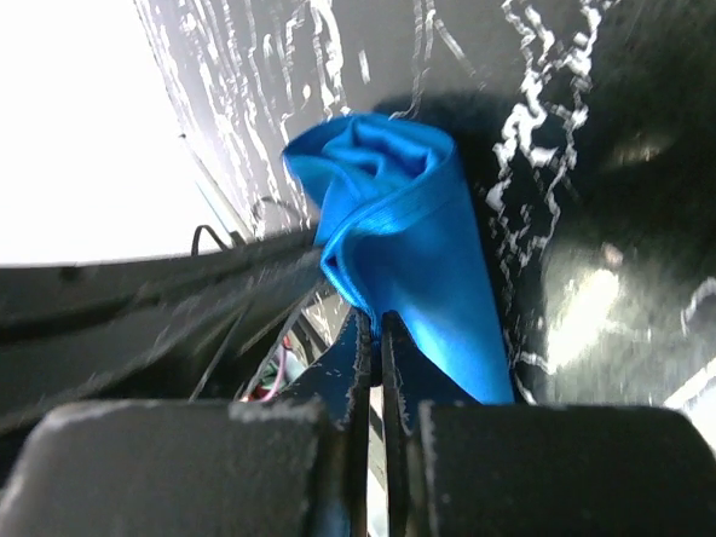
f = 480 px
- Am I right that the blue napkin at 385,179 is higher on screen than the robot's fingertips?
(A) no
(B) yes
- (B) yes
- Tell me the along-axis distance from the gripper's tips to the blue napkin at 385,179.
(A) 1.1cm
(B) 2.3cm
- (B) 2.3cm
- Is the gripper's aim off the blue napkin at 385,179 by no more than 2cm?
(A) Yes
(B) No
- (B) No
